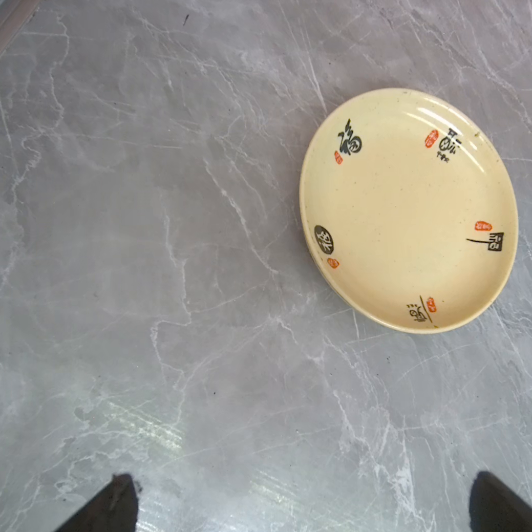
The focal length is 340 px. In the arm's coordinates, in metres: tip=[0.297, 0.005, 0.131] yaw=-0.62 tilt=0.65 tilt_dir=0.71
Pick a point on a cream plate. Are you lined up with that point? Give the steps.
Cream plate: at (407, 197)
Where the gripper would land if lowered straight down: (266, 419)
Offset right in the picture ≈ 0.095 m
Offset up in the picture ≈ 0.138 m
Picture right, in the arm's axes = (cos(yaw), sin(yaw)) = (cos(-0.62), sin(-0.62)) = (0.814, -0.581)
Picture up, in the arm's axes = (-sin(yaw), cos(yaw)) = (0.581, 0.814)
Move = offset right · picture right + offset up · picture up = 0.095 · (0.814, -0.581) + 0.138 · (0.581, 0.814) = (0.158, 0.057) m
New position = tip + move = (0.297, 0.005) + (0.158, 0.057) = (0.455, 0.062) m
Distance to move = √(0.158² + 0.057²) = 0.168 m
Lined up (within 0.02 m)? 0.168 ≥ 0.02, so no
